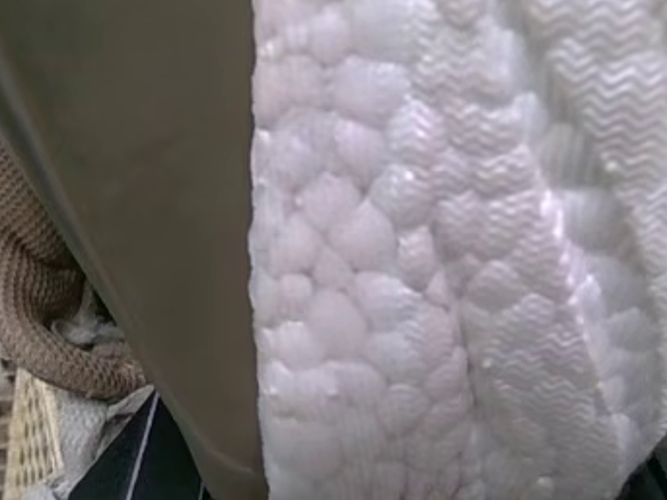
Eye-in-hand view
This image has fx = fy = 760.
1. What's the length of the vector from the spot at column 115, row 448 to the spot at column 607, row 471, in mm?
about 44 millimetres
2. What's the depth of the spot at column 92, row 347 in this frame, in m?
about 0.085 metres
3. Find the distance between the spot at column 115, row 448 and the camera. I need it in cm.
about 7.0 centimetres
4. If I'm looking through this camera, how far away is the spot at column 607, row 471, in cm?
about 6.3 centimetres
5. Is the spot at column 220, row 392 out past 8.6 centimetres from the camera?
nope
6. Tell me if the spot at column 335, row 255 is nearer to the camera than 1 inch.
nope
